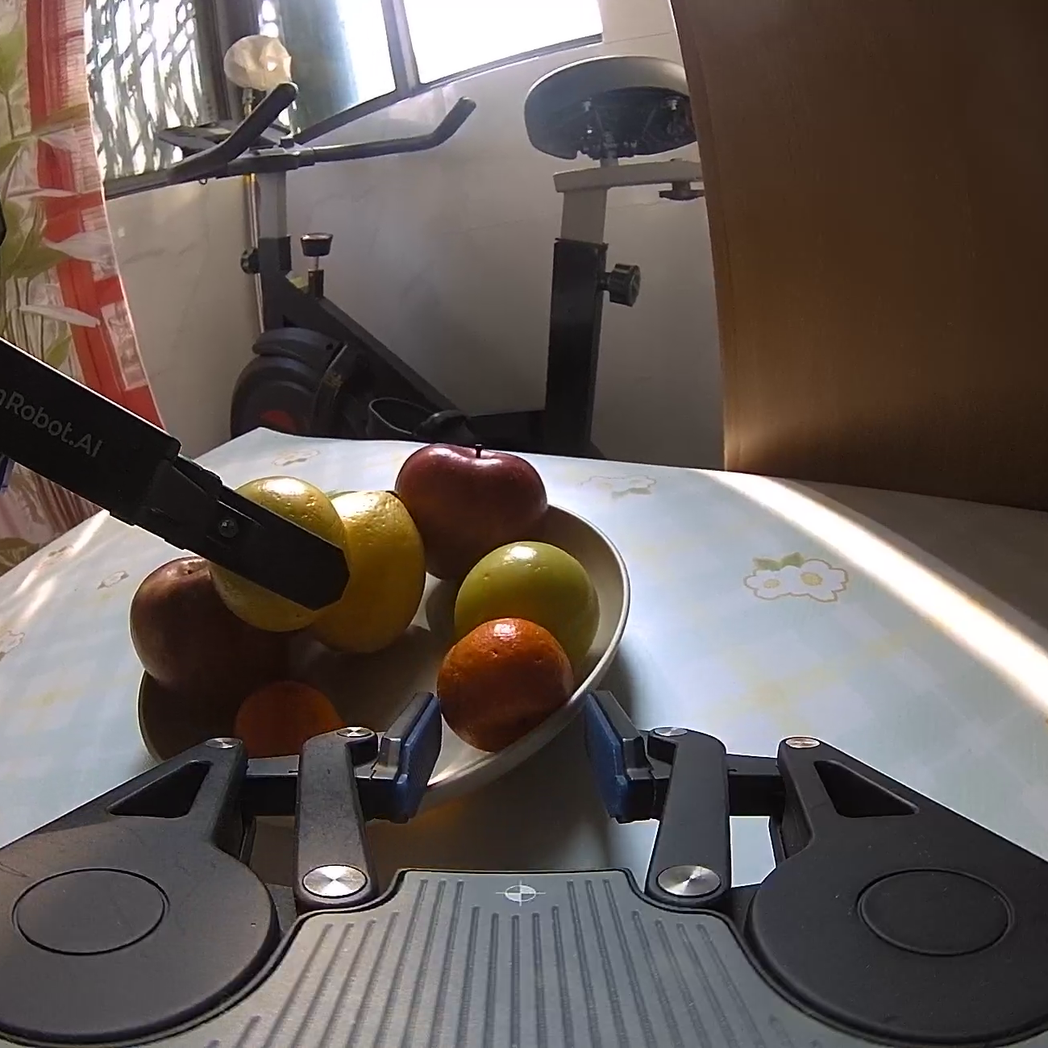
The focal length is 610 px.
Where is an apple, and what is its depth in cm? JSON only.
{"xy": [471, 500], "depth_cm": 24.1}
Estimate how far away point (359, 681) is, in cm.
22.5
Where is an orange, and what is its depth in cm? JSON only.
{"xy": [502, 678], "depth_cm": 14.1}
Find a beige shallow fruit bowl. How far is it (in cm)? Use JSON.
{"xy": [368, 689], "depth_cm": 22.1}
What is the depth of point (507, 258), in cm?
101.1
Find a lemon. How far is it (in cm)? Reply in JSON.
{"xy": [377, 605], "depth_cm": 21.6}
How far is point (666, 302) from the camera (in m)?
0.91
